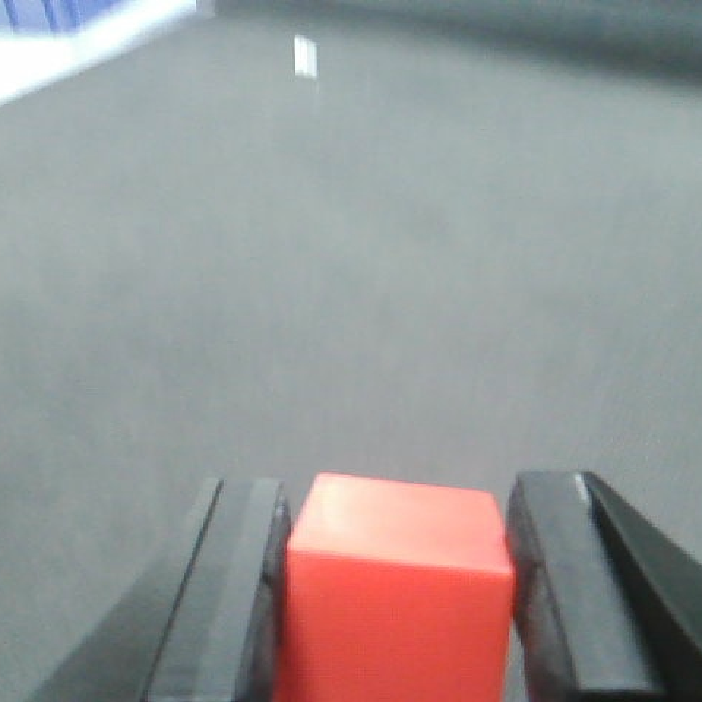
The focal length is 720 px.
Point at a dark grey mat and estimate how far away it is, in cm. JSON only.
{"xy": [405, 263], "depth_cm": 56.6}
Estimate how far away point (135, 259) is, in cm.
56.9
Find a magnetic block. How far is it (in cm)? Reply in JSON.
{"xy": [398, 587], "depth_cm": 9.9}
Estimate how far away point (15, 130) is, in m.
0.762
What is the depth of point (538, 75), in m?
0.849
